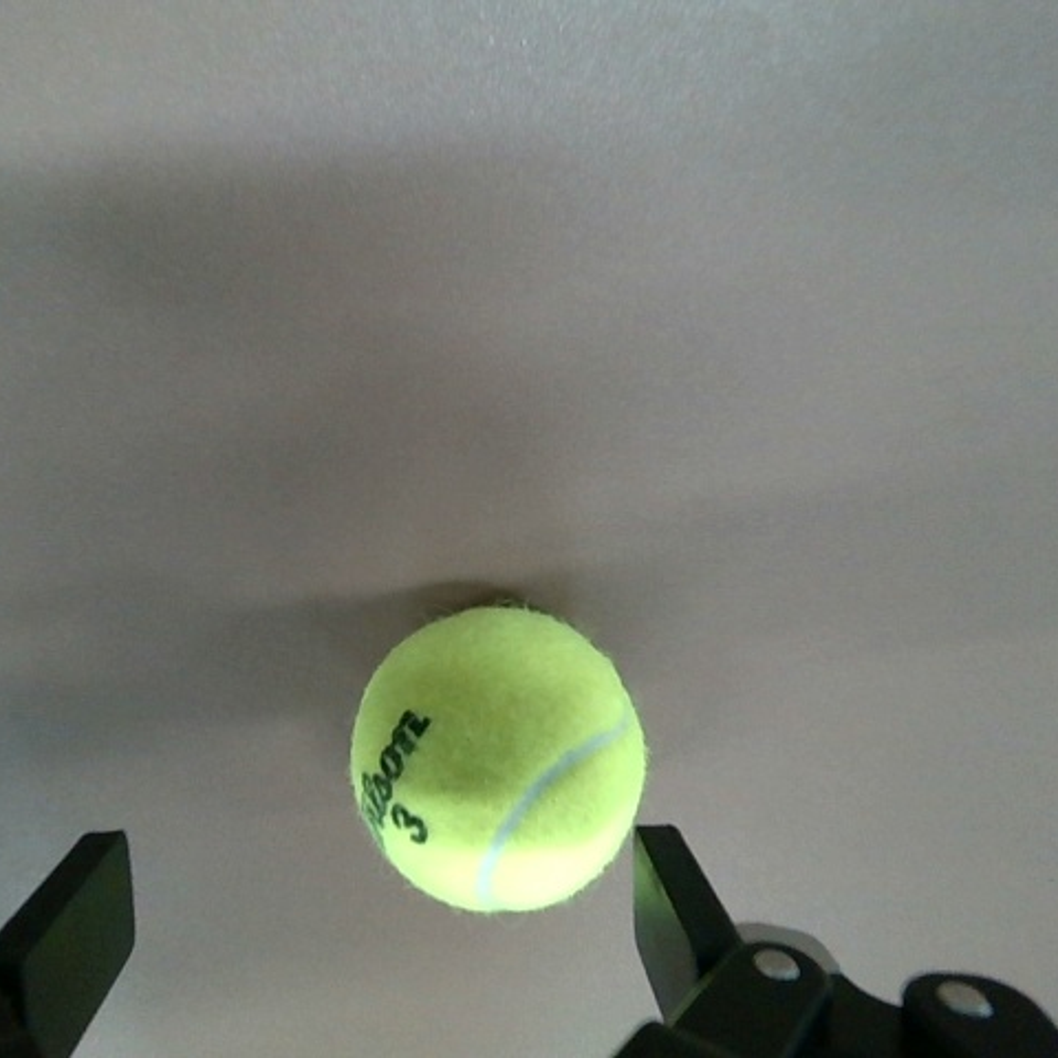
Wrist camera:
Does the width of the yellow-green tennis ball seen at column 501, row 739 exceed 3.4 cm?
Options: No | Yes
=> Yes
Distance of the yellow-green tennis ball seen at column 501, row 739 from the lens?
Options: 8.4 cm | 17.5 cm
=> 17.5 cm
